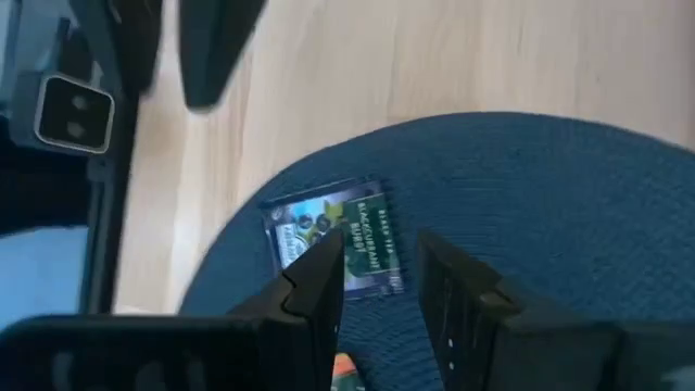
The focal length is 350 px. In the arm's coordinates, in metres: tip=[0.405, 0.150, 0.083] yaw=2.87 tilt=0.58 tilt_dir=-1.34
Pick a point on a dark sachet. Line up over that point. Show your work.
Dark sachet: pixel (371, 241)
Going straight down, the gripper lands at: (415, 250)
Offset right in the picture ≈ -0.023 m
Offset up in the picture ≈ 0.005 m
Picture right, in the arm's axes = (cos(yaw), sin(yaw)) = (cos(2.87), sin(2.87)) = (-0.963, 0.268)
Picture up, in the arm's axes = (-sin(yaw), cos(yaw)) = (-0.268, -0.963)
Move = offset right × picture right + offset up × picture up = -0.023 × (-0.963, 0.268) + 0.005 × (-0.268, -0.963) = (0.021, -0.011) m
Target = tip + move = (0.405, 0.150) + (0.021, -0.011) = (0.426, 0.139) m
Length of the move = √(0.021² + (-0.011)²) = 0.024 m
Already lined up (within 0.02 m)? 0.024 ≥ 0.02, so no
